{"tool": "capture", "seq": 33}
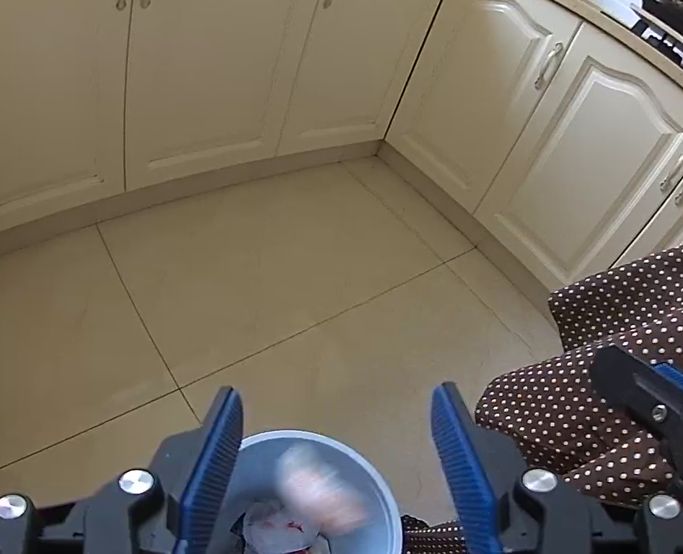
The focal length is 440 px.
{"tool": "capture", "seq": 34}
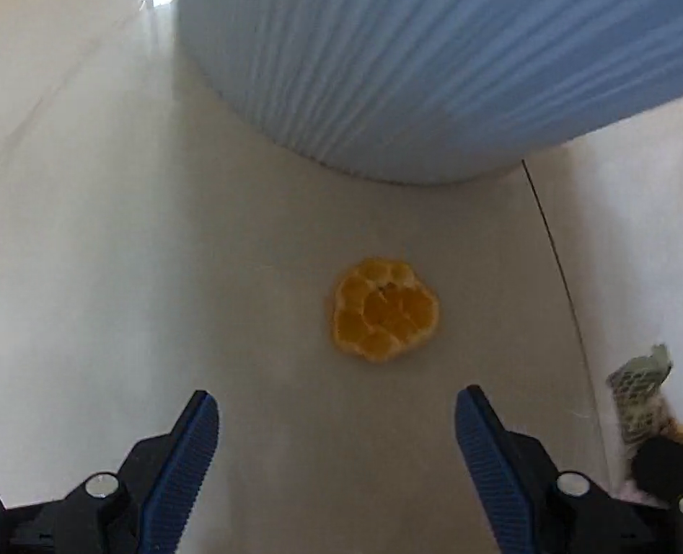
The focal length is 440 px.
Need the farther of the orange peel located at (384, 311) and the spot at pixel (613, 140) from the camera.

The spot at pixel (613, 140).

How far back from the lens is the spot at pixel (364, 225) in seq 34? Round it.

19 centimetres.

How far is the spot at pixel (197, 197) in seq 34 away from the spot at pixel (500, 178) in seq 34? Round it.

15 centimetres.

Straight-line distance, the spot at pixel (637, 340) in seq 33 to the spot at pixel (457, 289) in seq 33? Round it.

87 centimetres.

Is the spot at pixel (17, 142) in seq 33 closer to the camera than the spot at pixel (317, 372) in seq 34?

No.

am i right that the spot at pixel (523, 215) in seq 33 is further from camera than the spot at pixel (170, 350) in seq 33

Yes.

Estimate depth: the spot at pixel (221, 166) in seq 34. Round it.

18 centimetres.

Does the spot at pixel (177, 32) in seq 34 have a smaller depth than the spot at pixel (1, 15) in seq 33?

Yes.

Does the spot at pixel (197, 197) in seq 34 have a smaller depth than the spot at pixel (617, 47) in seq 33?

Yes.

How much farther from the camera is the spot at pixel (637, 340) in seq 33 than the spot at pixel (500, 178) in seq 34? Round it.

9 centimetres.

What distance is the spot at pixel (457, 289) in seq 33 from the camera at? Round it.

117 centimetres.

